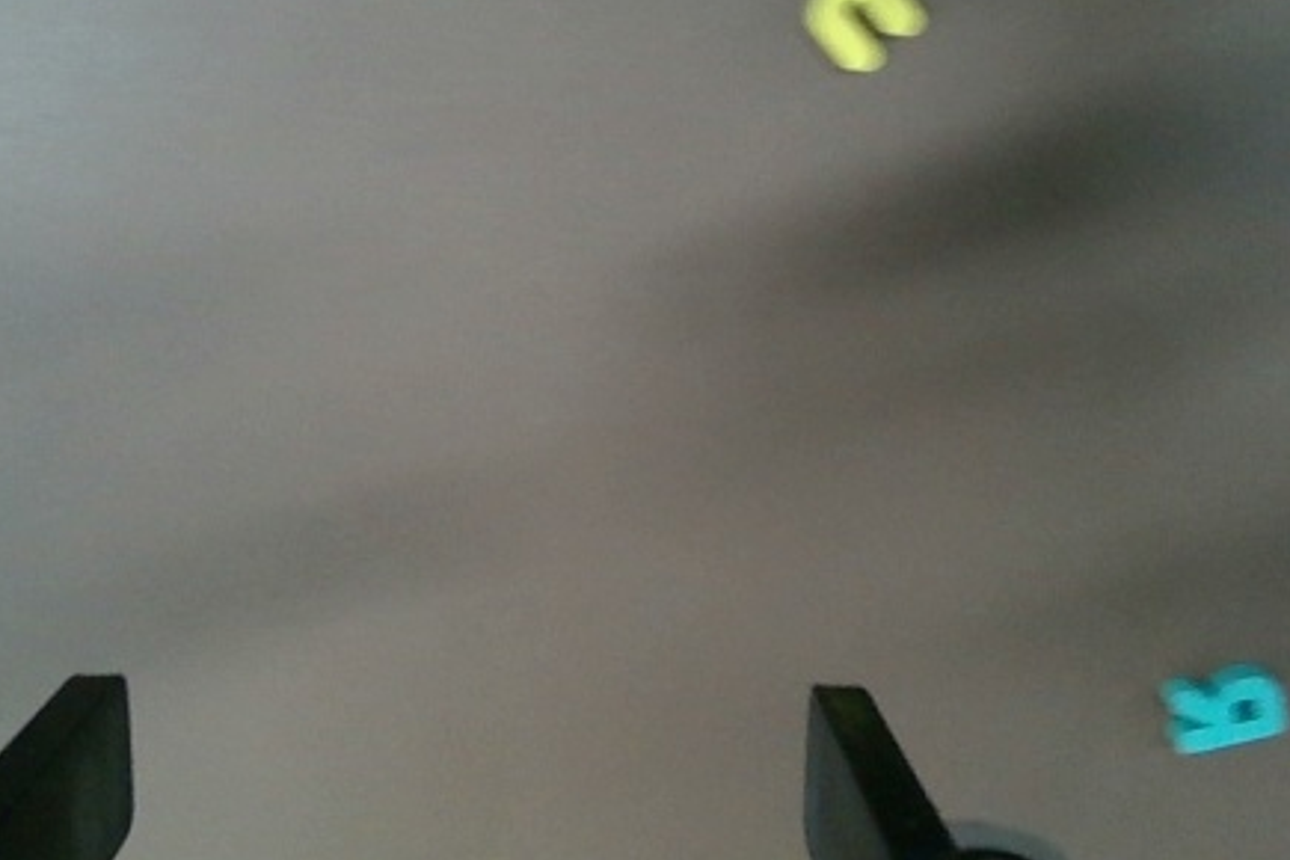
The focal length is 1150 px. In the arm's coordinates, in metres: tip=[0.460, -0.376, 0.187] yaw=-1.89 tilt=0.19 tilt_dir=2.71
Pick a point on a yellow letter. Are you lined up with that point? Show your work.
Yellow letter: pixel (864, 19)
Where the gripper would land: (521, 337)
Offset right in the image ≈ 0.098 m
Offset up in the image ≈ 0.092 m
Image right, in the arm's axes = (cos(yaw), sin(yaw)) = (cos(-1.89), sin(-1.89)) = (-0.314, -0.949)
Image up, in the arm's axes = (-sin(yaw), cos(yaw)) = (0.949, -0.314)
Move = offset right × image right + offset up × image up = 0.098 × (-0.314, -0.949) + 0.092 × (0.949, -0.314) = (0.057, -0.122) m
Target = tip + move = (0.460, -0.376) + (0.057, -0.122) = (0.517, -0.498) m
Distance to move = √(0.057² + (-0.122)²) = 0.135 m
Lined up (within 0.02 m)? 0.135 ≥ 0.02, so no
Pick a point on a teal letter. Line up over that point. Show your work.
Teal letter: pixel (1226, 710)
Where the gripper would land: (521, 337)
Offset right in the image ≈ 0.230 m
Offset up in the image ≈ -0.131 m
Image right, in the arm's axes = (cos(yaw), sin(yaw)) = (cos(-1.89), sin(-1.89)) = (-0.314, -0.949)
Image up, in the arm's axes = (-sin(yaw), cos(yaw)) = (0.949, -0.314)
Move = offset right × image right + offset up × image up = 0.230 × (-0.314, -0.949) + (-0.131) × (0.949, -0.314) = (-0.197, -0.177) m
Target = tip + move = (0.460, -0.376) + (-0.197, -0.177) = (0.263, -0.553) m
Distance to move = √((-0.197)² + (-0.177)²) = 0.265 m
Lined up before the move (within 0.02 m)? 0.265 ≥ 0.02, so no
